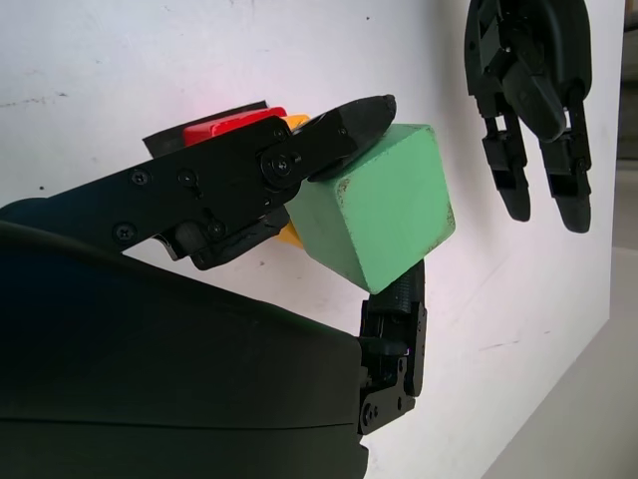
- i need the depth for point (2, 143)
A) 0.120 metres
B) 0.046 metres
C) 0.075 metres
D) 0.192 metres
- D)
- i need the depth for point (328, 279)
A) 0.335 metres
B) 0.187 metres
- A)
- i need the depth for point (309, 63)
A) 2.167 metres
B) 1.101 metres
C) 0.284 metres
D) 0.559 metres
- C)
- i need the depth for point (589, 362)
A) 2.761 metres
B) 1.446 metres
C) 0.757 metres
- C)
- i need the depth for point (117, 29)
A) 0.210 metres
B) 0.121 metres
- A)
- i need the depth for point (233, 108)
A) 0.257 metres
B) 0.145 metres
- A)
